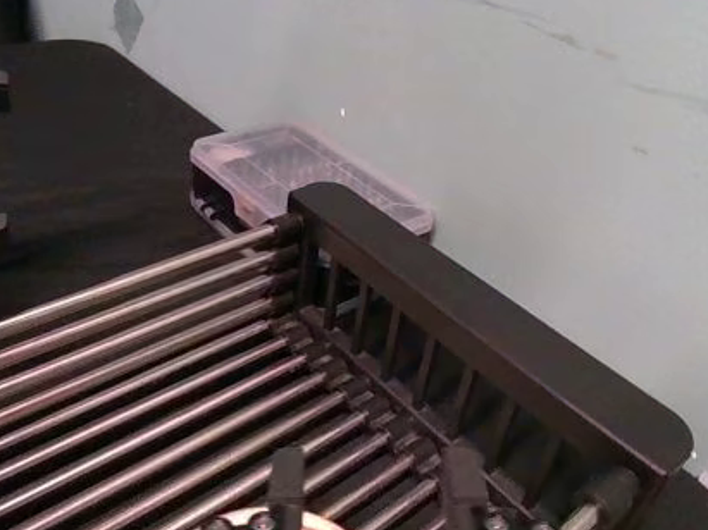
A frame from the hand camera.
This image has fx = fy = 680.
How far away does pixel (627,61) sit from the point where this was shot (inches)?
11.9in.
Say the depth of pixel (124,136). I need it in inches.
Roughly 22.8in from the viewpoint.
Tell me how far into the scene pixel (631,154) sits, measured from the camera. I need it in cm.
Somewhere near 31.4cm.
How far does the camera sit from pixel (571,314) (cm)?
That's 37.1cm.
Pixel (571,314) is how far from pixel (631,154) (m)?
It's about 0.097m.
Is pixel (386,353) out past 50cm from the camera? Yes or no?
no
